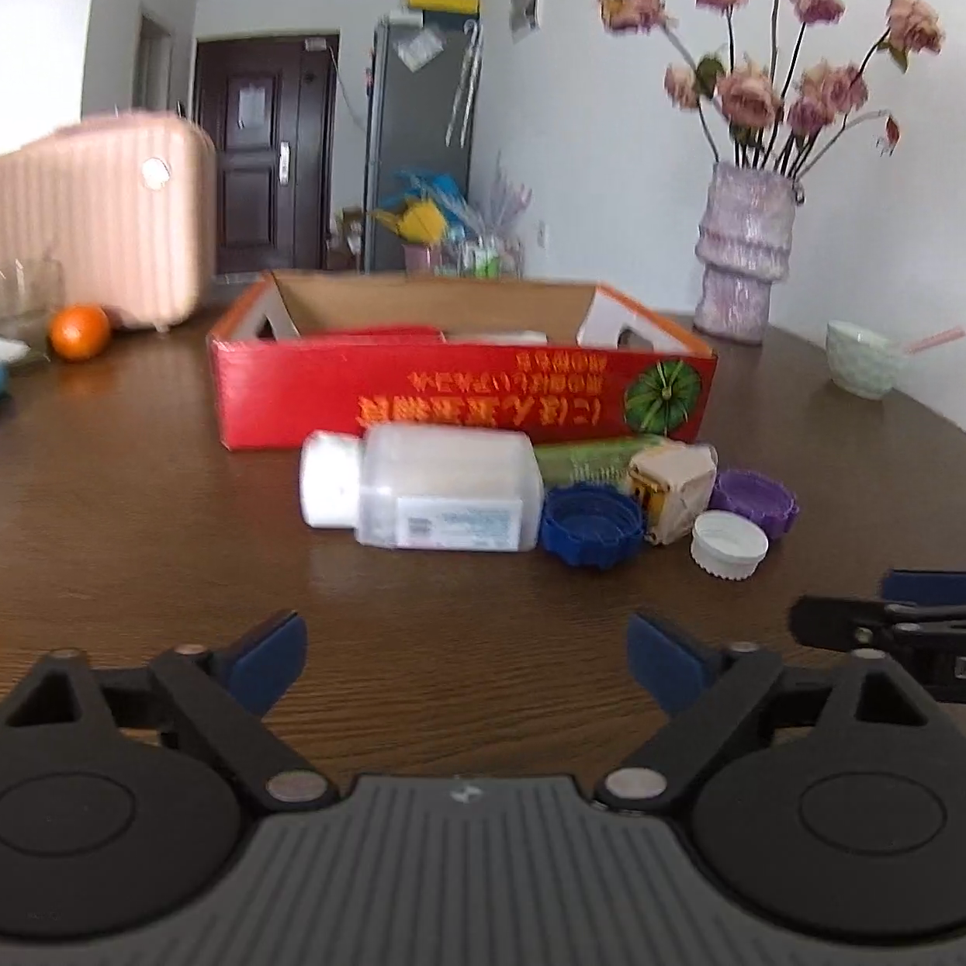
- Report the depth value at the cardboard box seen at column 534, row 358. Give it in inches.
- Roughly 13.7 inches from the viewpoint.
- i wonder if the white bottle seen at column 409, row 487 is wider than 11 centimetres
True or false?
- False.
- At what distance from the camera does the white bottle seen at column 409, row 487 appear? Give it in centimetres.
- About 25.8 centimetres from the camera.
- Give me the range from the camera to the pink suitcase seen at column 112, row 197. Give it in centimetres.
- 47.2 centimetres.
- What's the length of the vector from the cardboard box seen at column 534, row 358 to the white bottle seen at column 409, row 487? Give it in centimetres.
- Approximately 13.6 centimetres.
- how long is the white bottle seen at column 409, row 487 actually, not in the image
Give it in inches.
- That's around 4.5 inches.
